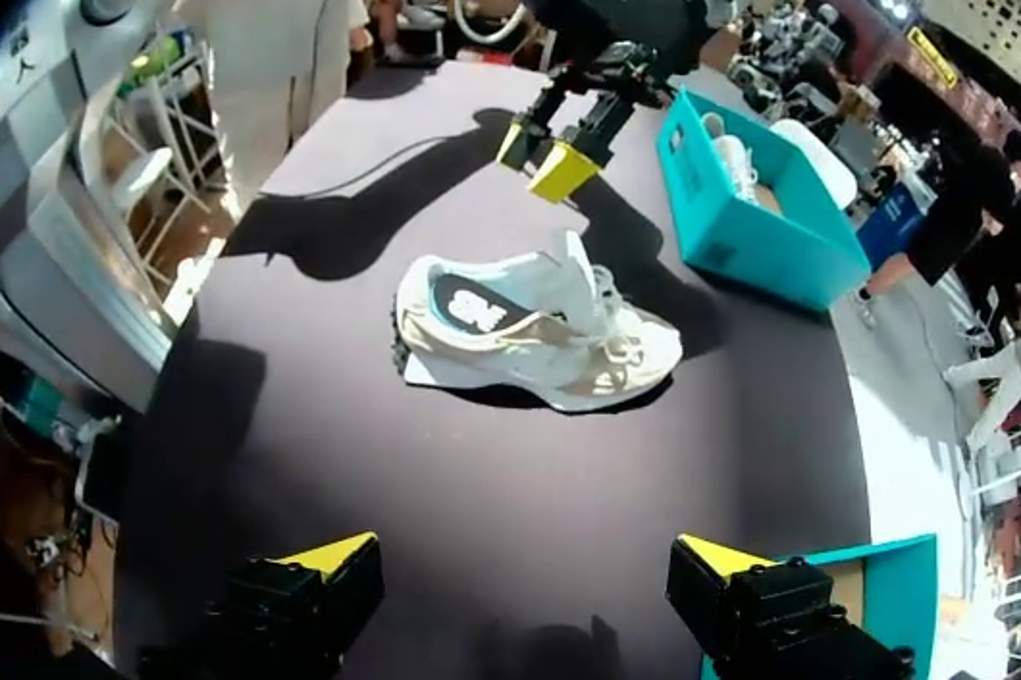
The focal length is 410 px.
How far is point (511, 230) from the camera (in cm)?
49.6
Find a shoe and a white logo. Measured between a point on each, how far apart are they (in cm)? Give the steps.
Shoe: pixel (542, 324), depth ≈ 31.8 cm
White logo: pixel (469, 307), depth ≈ 34.2 cm
Difference in the image plane ≈ 6.5 cm
Depth difference = 34.2 - 31.8 = 2.4 cm
Distance = sqrt(difference in the image plane^2 + depth difference^2) = sqrt(6.5^2 + 2.4^2) = 6.9 cm
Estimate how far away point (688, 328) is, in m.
0.486
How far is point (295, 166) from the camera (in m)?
0.490
